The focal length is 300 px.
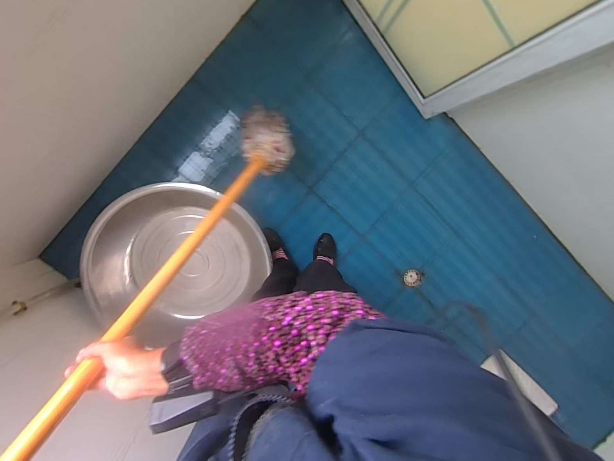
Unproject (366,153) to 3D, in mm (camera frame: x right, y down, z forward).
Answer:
(240, -312, 1204)

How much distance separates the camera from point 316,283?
72.1 centimetres

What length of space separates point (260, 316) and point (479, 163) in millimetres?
1288

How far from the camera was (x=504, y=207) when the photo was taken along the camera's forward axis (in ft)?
4.47

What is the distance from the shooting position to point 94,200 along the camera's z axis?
3.490ft

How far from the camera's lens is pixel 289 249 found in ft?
4.13

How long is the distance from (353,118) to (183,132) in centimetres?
65.3

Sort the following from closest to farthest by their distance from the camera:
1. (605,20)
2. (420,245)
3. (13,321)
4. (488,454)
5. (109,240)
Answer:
(488,454) → (605,20) → (13,321) → (109,240) → (420,245)

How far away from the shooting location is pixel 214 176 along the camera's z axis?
1130 mm

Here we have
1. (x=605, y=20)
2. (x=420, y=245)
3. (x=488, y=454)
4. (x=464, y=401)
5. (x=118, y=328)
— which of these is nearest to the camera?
(x=488, y=454)

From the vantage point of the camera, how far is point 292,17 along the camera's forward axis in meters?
1.09

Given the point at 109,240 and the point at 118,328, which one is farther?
the point at 109,240

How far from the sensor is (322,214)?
1237 mm

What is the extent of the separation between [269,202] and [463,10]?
85.8 cm

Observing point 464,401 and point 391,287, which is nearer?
point 464,401

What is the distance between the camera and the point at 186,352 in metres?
0.34

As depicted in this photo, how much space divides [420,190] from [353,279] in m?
0.47

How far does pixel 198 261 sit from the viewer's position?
1.18 meters

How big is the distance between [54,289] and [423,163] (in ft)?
4.75

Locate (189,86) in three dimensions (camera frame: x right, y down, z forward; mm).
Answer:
(-429, -528, 1084)

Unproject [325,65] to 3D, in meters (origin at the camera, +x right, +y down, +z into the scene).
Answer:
(0.073, -0.635, 1.143)

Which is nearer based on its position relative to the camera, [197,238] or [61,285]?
[197,238]

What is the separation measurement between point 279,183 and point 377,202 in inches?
16.30
